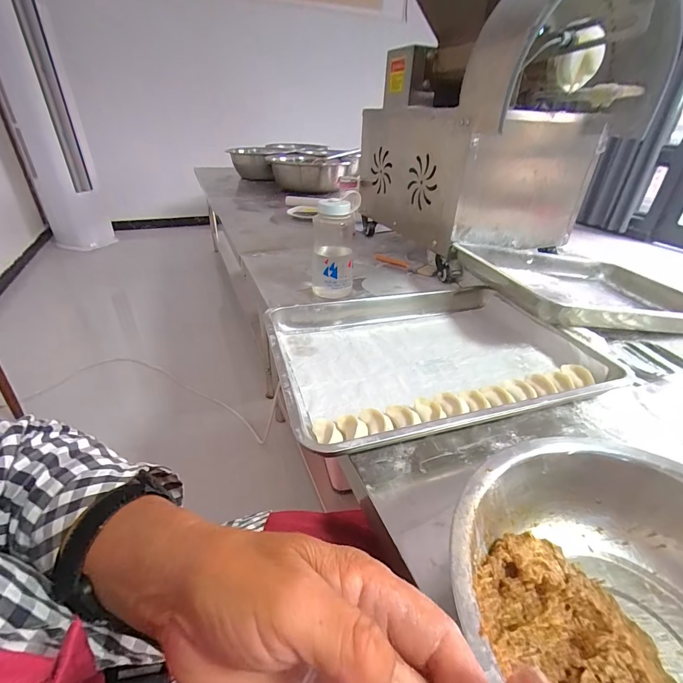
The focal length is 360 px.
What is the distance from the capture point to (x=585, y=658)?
0.818 ft

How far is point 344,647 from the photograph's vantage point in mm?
117

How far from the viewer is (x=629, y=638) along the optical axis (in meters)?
0.253

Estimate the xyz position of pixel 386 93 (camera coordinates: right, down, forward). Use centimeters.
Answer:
(12.5, -68.2, 98.8)

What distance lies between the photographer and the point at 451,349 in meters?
0.623

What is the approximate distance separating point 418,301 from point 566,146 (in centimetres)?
47.6

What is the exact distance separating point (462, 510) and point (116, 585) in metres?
0.233

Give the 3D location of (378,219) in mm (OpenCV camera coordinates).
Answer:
(123, -407, 1202)

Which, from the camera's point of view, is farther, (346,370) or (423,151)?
(423,151)

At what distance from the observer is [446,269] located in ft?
2.834

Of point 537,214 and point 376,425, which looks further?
point 537,214

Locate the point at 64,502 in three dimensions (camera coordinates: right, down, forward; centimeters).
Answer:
(-15.9, 9.2, 20.6)

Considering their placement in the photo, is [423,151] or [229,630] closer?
[229,630]

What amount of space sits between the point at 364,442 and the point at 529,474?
16.1cm

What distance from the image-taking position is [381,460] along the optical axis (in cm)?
42.5

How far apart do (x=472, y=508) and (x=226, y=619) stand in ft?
0.722

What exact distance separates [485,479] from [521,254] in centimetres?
70.9

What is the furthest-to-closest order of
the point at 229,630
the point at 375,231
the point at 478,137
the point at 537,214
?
the point at 375,231
the point at 537,214
the point at 478,137
the point at 229,630

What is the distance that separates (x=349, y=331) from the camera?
26.33 inches

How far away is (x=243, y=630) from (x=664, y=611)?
36.9cm

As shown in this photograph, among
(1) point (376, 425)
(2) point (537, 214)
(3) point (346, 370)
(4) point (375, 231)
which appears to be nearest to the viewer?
(1) point (376, 425)

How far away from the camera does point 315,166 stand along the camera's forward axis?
73.97 inches

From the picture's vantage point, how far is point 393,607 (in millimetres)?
133
